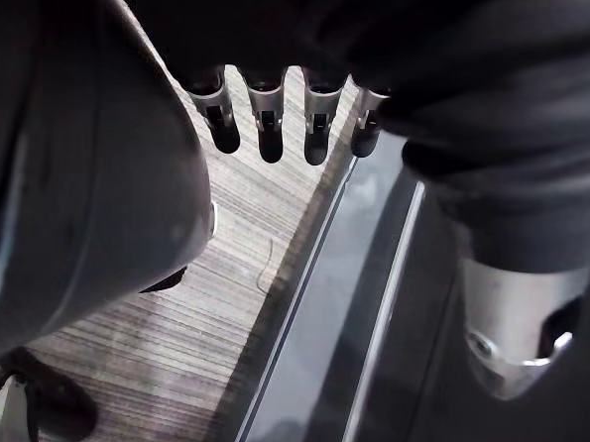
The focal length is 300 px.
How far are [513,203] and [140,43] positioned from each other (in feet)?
0.417

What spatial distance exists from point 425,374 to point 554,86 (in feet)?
2.134

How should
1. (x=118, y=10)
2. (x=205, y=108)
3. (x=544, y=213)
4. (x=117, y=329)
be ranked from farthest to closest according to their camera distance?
(x=117, y=329) → (x=205, y=108) → (x=118, y=10) → (x=544, y=213)

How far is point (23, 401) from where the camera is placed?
1.286 feet

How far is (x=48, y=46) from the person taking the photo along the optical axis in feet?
0.248

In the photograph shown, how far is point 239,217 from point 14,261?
1.712ft

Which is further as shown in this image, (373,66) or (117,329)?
(117,329)

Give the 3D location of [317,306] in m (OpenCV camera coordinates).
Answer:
(0.039, 0.144, 0.500)

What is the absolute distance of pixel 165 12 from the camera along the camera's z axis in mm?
71

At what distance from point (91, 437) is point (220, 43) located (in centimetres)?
62.0

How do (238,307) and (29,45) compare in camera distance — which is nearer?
(29,45)

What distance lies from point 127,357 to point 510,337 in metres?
0.569

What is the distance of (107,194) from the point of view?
4.20 inches

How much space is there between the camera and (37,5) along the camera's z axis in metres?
0.071

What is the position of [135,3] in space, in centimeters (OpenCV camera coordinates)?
(-3.5, -4.8, 7.0)

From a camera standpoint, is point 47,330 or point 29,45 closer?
point 29,45

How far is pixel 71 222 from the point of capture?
0.315 feet

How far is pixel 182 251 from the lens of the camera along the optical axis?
0.178 m

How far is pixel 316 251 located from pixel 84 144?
442 mm

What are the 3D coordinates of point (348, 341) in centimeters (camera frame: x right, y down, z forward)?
(9.3, 20.9, 51.3)

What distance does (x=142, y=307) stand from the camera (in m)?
0.515

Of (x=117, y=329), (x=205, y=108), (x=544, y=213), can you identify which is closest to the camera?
(x=544, y=213)

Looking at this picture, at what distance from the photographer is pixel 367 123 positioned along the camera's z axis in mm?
130
